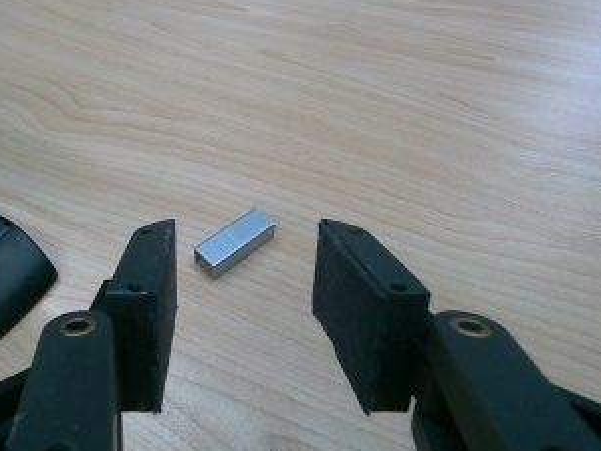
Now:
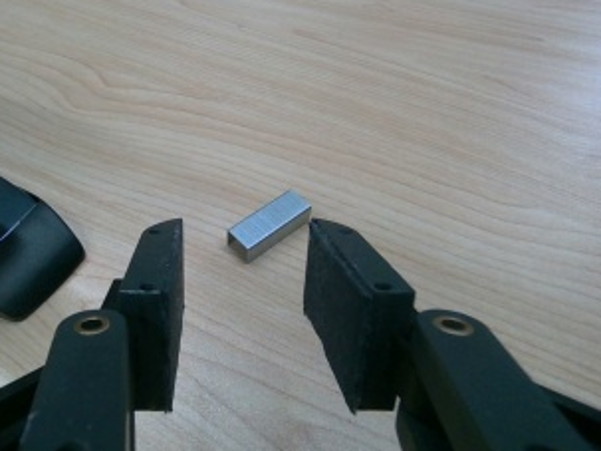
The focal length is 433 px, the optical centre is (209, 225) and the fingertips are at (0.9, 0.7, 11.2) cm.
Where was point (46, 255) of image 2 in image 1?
[18, 277]
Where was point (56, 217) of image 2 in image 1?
[27, 239]
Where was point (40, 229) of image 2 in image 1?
[12, 252]
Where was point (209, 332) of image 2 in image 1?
[177, 348]
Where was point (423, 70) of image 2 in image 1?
[383, 88]
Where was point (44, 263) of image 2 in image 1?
[16, 285]
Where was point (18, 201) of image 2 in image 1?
out of view
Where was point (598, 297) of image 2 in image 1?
[541, 303]
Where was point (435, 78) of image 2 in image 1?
[395, 96]
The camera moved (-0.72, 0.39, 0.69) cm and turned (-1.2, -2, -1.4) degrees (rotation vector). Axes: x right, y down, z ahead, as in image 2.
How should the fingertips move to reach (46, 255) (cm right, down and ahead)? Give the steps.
In image 1: (18, 277)
Lens distortion: small
Corrected for the turn = (18, 277) rotated by (1.2, 2, 1.4) degrees = (35, 263)
Parallax in x = 35 - 46 = -11 px
Pixels from centre = 35 - 209 = -174 px
Depth = (focal length × move right - pixels from centre × move ahead) / parallax = (433 × (-0.72) - (-174) × 0.69) / (-11) = (-311.76 - (-120.06)) / (-11) = -191.7 / (-11) = 17.4 cm
Right of the camera = (x - centre x) × depth / focal length = (46 - 209) × 17.4 / 433 = -6.6 cm
Down from the camera = (y - centre y) × depth / focal length = (255 - 225) × 17.4 / 433 = 1.2 cm
From the fingertips = (right, down, depth) - fingertips = (-6.6, 1.2, 17.4) - (0.9, 0.7, 11.2) = (-7.5, 0.5, 6.2) cm
Would the fingertips close on that exact spot? no
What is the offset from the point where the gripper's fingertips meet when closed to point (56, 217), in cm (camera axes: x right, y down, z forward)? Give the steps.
In image 1: (27, 239)
Lens distortion: small
Corrected for the turn = (27, 239) rotated by (1.2, 2, 1.4) degrees = (44, 226)
Parallax in x = 44 - 56 = -12 px
Pixels from centre = 44 - 209 = -165 px
Depth = (focal length × move right - pixels from centre × move ahead) / parallax = (433 × (-0.72) - (-165) × 0.69) / (-12) = (-311.76 - (-113.85)) / (-12) = -197.91 / (-12) = 16.5 cm
Right of the camera = (x - centre x) × depth / focal length = (56 - 209) × 16.5 / 433 = -5.8 cm
Down from the camera = (y - centre y) × depth / focal length = (217 - 225) × 16.5 / 433 = -0.3 cm
From the fingertips = (right, down, depth) - fingertips = (-5.8, -0.3, 16.5) - (0.9, 0.7, 11.2) = (-6.7, -1.0, 5.3) cm
Would the fingertips close on that exact spot? no
